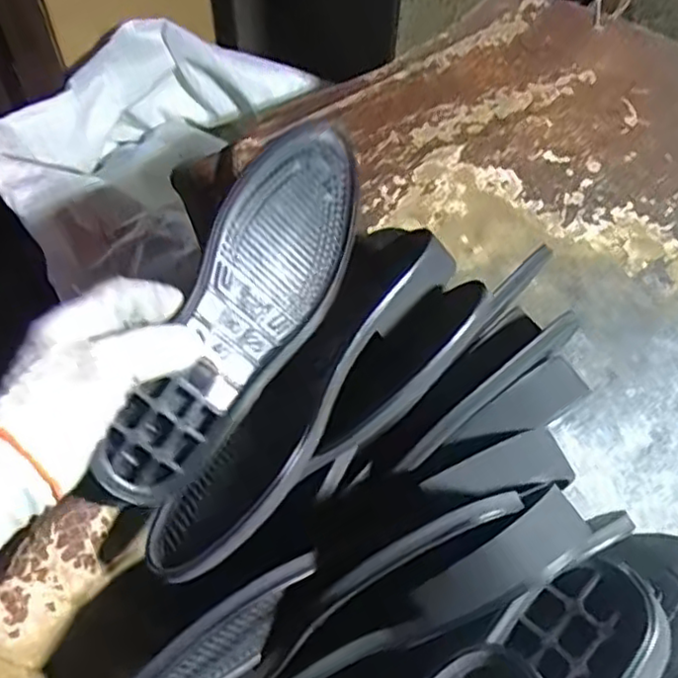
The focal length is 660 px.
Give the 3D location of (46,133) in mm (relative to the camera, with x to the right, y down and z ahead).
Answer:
(-394, -277, 874)

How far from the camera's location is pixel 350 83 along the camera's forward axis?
71.2cm

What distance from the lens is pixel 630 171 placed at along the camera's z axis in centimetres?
64.5

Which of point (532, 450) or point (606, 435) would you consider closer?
point (532, 450)

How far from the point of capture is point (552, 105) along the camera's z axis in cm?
68.9

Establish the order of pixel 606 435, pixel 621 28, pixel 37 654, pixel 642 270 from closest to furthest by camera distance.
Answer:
pixel 37 654 → pixel 606 435 → pixel 642 270 → pixel 621 28

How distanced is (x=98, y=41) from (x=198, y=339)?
0.663 m

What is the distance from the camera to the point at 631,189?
0.628 metres

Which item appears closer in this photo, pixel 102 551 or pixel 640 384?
pixel 102 551

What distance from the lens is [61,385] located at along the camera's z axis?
0.348 metres

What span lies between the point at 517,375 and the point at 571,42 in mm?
513

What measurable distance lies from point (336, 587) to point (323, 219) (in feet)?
0.785

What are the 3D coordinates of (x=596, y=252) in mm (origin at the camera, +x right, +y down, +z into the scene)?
(223, -75, 582)

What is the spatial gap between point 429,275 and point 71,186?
0.619 meters

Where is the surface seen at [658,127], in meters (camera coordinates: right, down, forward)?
(0.323, -0.215, 0.680)

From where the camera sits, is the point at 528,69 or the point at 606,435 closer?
the point at 606,435

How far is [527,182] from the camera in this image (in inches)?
24.84

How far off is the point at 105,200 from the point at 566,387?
66.7cm

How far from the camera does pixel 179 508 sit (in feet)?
1.379

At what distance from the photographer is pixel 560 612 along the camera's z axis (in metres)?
0.377

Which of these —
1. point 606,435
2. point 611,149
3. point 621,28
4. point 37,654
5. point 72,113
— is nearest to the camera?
point 37,654

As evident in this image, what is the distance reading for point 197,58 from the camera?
0.907 m

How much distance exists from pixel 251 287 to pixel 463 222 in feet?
0.809
